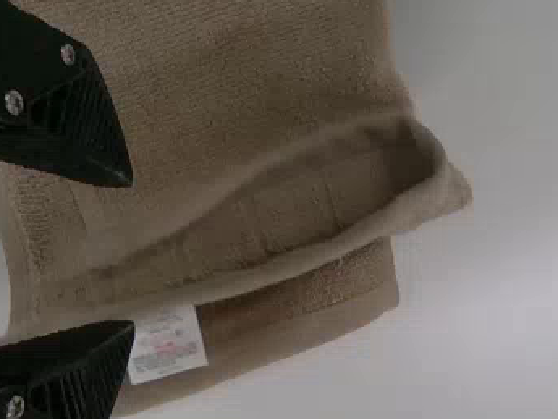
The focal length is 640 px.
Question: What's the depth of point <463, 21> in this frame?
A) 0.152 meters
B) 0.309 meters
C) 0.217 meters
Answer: B) 0.309 meters

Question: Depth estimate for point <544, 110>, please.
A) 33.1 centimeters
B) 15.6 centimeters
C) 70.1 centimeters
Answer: A) 33.1 centimeters

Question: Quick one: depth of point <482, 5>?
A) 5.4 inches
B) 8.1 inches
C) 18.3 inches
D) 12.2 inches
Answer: D) 12.2 inches

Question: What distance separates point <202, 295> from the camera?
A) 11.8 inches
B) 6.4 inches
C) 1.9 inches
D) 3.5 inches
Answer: A) 11.8 inches

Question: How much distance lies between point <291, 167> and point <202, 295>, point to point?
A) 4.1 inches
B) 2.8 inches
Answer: B) 2.8 inches

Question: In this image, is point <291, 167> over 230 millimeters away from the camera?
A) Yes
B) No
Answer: A) Yes

